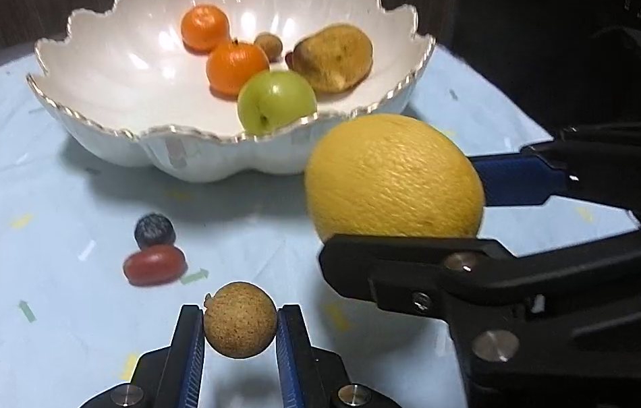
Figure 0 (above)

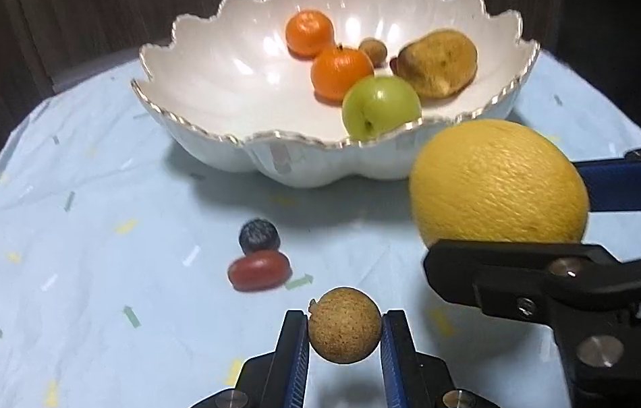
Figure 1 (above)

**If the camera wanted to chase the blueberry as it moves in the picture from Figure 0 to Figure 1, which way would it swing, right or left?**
right

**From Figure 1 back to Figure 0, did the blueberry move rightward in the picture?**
no

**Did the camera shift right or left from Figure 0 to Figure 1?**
left

